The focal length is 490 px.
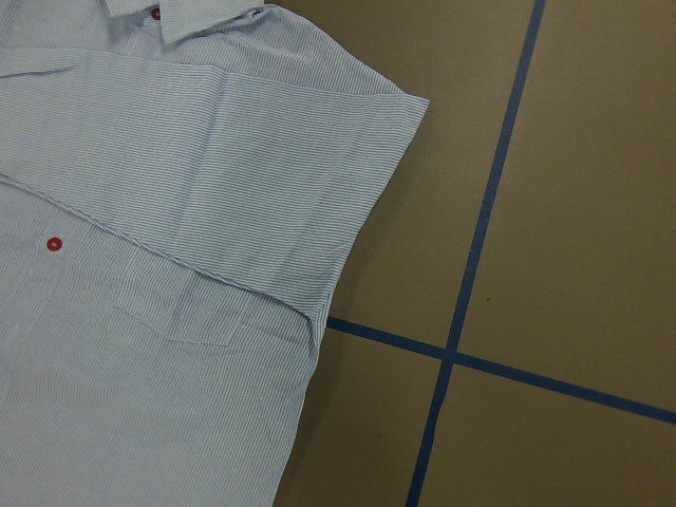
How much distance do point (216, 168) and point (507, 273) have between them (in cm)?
27.9

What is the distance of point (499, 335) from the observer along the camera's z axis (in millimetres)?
424

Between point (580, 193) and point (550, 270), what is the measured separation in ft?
0.250

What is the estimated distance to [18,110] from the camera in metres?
0.460

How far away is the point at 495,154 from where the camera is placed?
44.7cm

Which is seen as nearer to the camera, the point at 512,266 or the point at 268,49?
the point at 512,266

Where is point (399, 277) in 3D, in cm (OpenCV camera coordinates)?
(5.4, 2.2, 43.3)

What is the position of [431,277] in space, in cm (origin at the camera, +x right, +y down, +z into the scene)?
(8.2, 2.2, 43.3)

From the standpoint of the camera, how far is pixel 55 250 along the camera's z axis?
17.31 inches

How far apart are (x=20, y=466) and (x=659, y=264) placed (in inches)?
22.93

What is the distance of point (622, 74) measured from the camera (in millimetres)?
454

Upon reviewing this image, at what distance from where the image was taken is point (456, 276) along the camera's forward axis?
43.2cm

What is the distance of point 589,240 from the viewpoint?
43.4cm

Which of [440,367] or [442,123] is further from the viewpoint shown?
[442,123]

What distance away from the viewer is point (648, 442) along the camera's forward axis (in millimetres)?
410

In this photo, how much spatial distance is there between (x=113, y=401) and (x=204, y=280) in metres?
0.129

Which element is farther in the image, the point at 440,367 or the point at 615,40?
the point at 615,40

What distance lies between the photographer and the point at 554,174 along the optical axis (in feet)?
1.453

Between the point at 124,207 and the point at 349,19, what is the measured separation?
0.906 ft

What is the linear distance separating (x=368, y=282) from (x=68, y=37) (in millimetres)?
373

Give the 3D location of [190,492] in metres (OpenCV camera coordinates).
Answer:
(-0.125, 0.203, 0.410)
